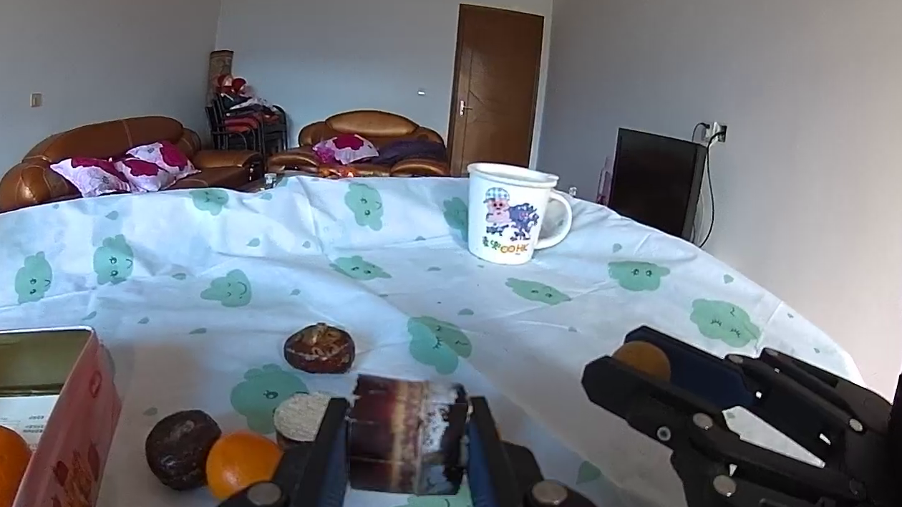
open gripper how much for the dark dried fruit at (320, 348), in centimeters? 3.0cm
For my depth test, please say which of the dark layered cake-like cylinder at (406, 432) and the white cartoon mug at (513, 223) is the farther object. the white cartoon mug
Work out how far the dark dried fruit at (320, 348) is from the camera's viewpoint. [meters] 0.248m
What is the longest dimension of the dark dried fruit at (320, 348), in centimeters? 4.3cm
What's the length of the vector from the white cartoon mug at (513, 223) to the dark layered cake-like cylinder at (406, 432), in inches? 14.7in
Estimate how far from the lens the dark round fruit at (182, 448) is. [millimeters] 161mm
